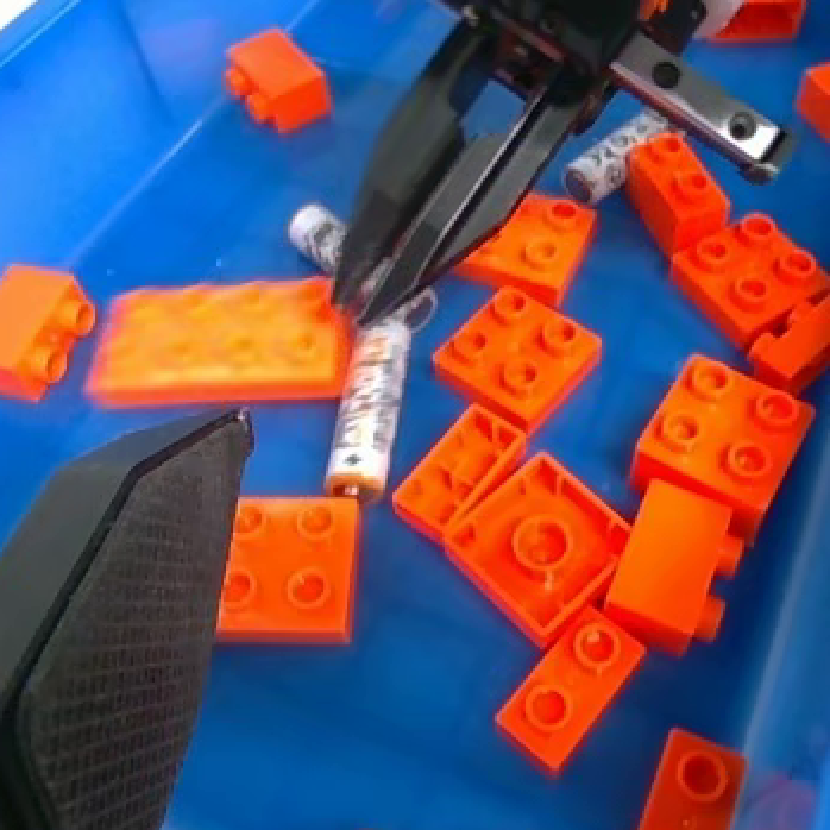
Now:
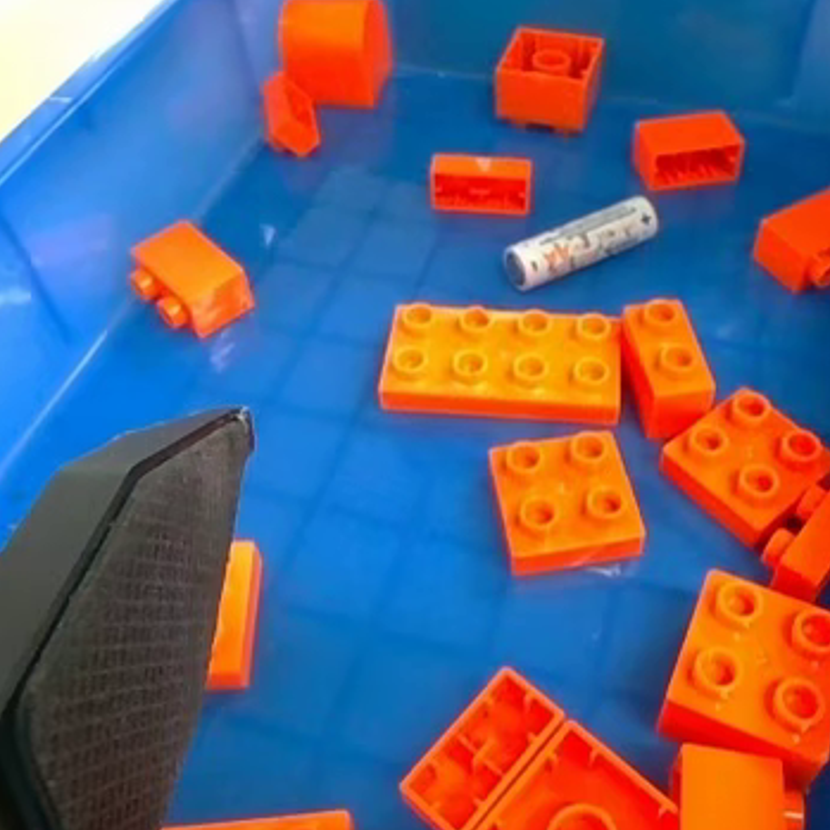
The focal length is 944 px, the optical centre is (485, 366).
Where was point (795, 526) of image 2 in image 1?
[780, 331]
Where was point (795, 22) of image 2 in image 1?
out of view
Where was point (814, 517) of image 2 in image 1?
[798, 325]
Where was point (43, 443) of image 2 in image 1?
[142, 206]
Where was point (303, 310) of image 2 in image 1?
[374, 117]
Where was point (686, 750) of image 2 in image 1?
[648, 488]
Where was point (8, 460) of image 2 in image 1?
[111, 216]
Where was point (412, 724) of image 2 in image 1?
[422, 451]
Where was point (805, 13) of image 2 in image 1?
out of view
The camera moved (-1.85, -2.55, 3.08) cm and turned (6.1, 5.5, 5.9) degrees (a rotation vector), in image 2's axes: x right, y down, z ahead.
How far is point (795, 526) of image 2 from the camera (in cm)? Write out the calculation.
In image 1: (780, 331)
Lens distortion: small
With the camera's turn undone = (780, 331) rotated by (-6.1, -5.5, -5.9) degrees = (683, 406)
Disparity in y = 406 - 526 = -120 px
Pixels from centre = 406 - 366 = 40 px
Depth = (focal length * move down - pixels from centre * move ahead) / disparity = (944 * (-2.55) - 40 * 3.08) / (-120) = (-2407.2 - 123.2) / (-120) = -2530.4 / (-120) = 21.1 cm
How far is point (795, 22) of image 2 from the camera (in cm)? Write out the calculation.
In image 1: out of view, so can't triangulate
Depth: about 29.8 cm
